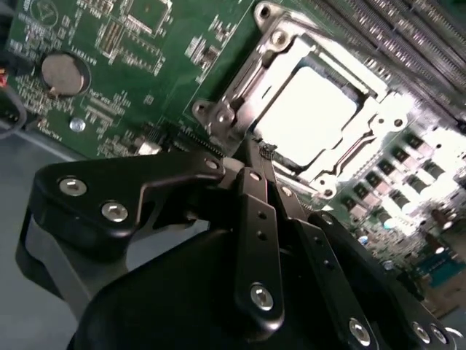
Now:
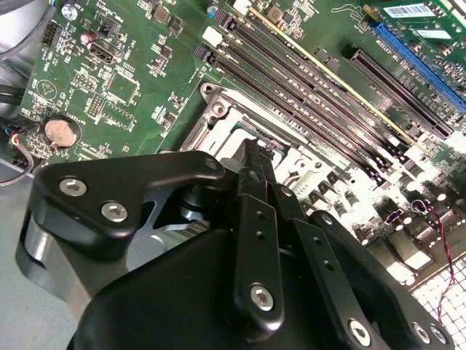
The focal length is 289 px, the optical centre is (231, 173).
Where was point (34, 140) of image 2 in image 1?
[28, 87]
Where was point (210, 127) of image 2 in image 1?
[265, 66]
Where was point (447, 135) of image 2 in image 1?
out of view
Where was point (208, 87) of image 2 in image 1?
[265, 9]
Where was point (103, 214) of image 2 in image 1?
on the gripper
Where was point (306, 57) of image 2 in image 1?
out of view
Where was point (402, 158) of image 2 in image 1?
out of view
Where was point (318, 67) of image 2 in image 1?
out of view
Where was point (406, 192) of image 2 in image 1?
out of view
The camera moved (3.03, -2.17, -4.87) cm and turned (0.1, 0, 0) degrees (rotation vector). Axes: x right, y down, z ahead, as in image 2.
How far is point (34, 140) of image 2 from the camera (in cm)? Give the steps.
Same point in image 1: (28, 87)
Lens distortion: small
Without the rotation = (28, 87) rotated by (-0.1, 0, 0) degrees = (28, 88)
Shift in y = 88 − 140 = -52 px
Pixels from centre = 88 − 173 = -85 px
Depth = (focal length × move down − pixels from centre × move ahead) / shift = (289 × (-2.17) − (-85) × (-4.87)) / (-52) = (-627.13 − 413.95) / (-52) = -1041.08 / (-52) = 20.0 cm
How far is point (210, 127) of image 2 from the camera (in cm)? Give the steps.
Same point in image 1: (265, 66)
Lens distortion: small
Without the rotation = (265, 66) rotated by (-0.1, 0, 0) degrees = (265, 67)
Shift in y = 67 − 127 = -60 px
Pixels from centre = 67 − 173 = -106 px
Depth = (focal length × move down − pixels from centre × move ahead) / shift = (289 × (-2.17) − (-106) × (-4.87)) / (-60) = (-627.13 − 516.22) / (-60) = -1143.35 / (-60) = 19.1 cm
